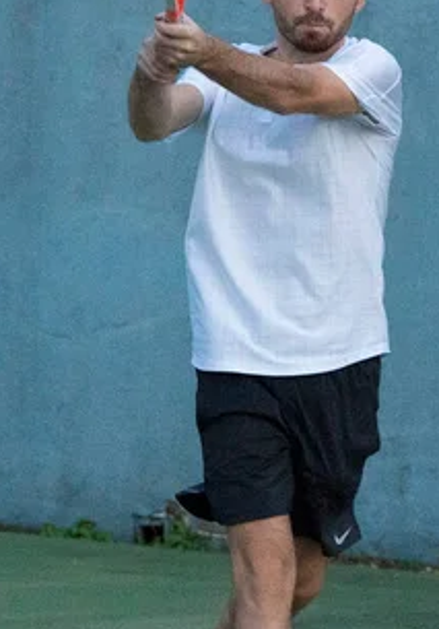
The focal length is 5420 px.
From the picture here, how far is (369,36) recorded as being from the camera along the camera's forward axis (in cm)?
1854

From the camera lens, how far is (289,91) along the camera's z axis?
9839 mm

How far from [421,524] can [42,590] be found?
175cm

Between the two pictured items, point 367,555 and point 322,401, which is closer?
point 322,401

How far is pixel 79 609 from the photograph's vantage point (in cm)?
1631

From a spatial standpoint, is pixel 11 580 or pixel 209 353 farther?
pixel 11 580

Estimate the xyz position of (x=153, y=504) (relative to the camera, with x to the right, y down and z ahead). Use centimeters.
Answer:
(-24, 68, 1947)

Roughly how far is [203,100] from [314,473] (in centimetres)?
77

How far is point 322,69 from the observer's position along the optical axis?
10.0 metres

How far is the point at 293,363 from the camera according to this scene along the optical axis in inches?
401

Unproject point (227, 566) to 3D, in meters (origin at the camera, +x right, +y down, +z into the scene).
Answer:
(0.03, 0.85, 18.23)

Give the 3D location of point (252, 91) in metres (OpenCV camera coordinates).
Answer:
(0.06, -0.40, 9.74)

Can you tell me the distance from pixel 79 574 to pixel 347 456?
7564 millimetres

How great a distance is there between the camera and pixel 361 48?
34.0 ft

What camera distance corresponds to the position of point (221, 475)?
1008 centimetres

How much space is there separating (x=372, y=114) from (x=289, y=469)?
0.69 m

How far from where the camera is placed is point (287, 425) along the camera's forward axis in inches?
402

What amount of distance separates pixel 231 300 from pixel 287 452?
0.31 metres

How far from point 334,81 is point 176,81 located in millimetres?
404

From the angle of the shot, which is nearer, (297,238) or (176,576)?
(297,238)

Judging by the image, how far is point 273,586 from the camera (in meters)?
9.98
